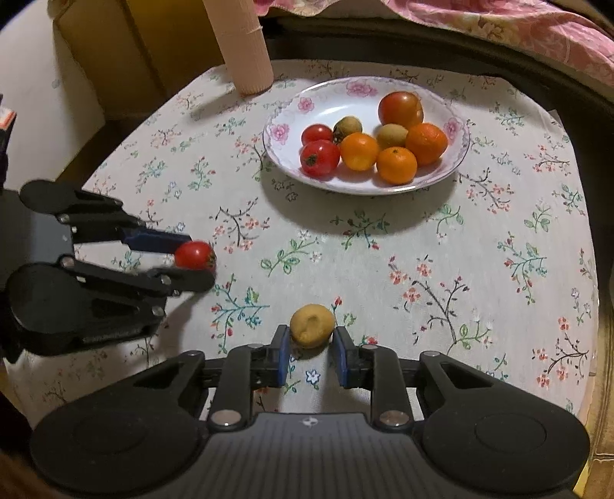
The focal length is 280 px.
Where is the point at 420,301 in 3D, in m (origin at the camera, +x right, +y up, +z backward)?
(0.071, -0.023, -0.170)

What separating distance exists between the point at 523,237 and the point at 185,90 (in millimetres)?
506

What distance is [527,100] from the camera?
0.22 metres

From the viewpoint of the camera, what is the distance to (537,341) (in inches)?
5.44

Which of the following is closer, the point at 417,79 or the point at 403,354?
the point at 403,354

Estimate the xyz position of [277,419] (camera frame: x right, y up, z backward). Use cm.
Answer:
(-0.7, -3.4, -5.6)

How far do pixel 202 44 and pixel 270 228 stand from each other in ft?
2.48

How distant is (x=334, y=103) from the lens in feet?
0.87

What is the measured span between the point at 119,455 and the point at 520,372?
0.643ft

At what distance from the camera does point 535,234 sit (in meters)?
0.17

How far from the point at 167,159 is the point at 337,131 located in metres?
0.20

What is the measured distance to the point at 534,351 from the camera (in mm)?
136

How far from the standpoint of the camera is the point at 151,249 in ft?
0.60

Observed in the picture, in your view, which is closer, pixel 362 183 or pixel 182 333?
pixel 182 333

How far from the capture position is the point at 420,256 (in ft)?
0.61

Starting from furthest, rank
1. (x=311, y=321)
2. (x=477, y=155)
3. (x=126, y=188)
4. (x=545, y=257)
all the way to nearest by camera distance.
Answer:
(x=126, y=188), (x=477, y=155), (x=545, y=257), (x=311, y=321)

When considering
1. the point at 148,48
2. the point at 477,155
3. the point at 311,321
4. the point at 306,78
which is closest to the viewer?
the point at 311,321

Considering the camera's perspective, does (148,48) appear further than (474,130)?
Yes

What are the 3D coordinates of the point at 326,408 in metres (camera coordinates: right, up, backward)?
(0.010, -0.083, -0.150)

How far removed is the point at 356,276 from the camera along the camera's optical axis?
0.19m

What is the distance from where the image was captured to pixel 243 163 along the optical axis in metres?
0.26

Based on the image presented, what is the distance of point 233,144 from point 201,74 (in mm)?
599

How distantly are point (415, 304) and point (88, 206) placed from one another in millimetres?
223
